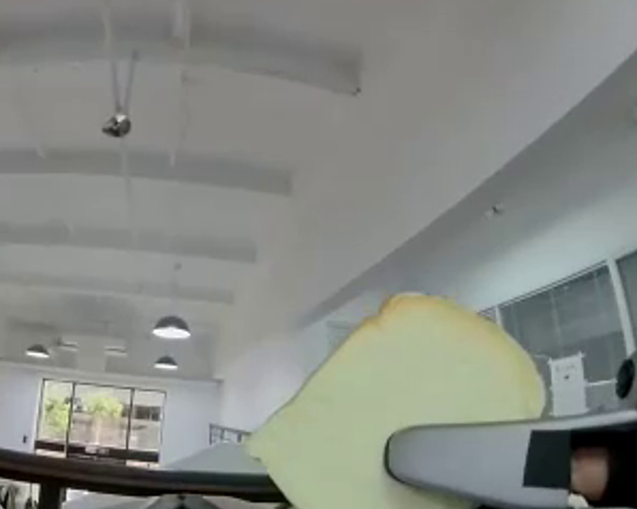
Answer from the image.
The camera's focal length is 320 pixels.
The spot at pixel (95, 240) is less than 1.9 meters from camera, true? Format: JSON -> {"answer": false}
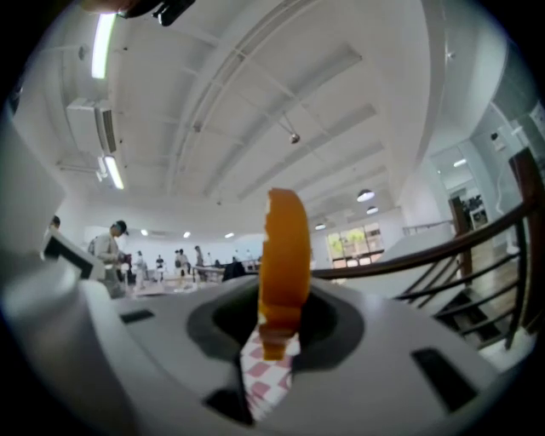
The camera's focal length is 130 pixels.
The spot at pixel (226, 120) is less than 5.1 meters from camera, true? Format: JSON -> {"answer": true}
